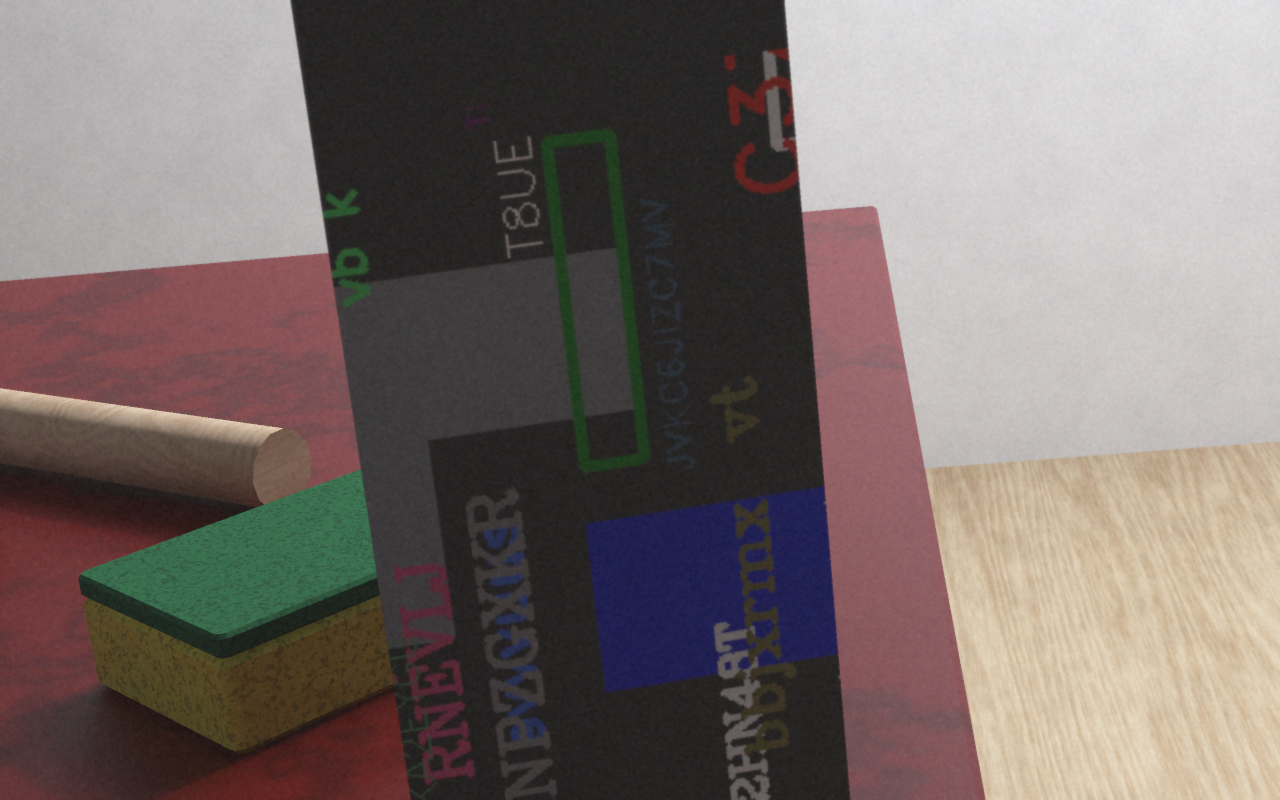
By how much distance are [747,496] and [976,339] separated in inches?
102.84

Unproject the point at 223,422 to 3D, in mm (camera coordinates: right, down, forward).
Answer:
(-126, 7, 664)

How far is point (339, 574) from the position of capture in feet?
1.711

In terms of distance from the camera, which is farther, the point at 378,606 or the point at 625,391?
the point at 378,606

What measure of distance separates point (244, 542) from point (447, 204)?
296 millimetres

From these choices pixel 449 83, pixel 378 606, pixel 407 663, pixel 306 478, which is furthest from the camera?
pixel 306 478

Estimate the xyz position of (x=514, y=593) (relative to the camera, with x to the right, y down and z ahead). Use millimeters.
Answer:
(-16, 25, 285)

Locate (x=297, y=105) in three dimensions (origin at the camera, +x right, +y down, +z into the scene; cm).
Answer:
(-44.0, -37.8, 281.9)

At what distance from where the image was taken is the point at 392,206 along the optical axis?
268 millimetres

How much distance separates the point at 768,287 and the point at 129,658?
29.7 centimetres

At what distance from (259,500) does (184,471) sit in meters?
0.029

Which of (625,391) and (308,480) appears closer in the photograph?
(625,391)

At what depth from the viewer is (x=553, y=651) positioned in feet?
0.945

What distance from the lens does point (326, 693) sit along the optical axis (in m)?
0.515

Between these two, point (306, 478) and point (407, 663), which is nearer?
point (407, 663)

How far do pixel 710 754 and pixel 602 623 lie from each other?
2.5 cm

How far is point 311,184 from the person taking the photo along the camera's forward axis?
9.351 ft

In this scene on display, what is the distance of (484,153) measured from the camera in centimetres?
26.8

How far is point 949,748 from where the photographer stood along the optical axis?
472mm

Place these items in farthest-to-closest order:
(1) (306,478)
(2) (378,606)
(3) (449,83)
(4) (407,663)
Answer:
(1) (306,478)
(2) (378,606)
(4) (407,663)
(3) (449,83)

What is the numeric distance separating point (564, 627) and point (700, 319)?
0.045m

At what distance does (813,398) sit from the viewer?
0.284 metres

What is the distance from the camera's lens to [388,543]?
0.280m
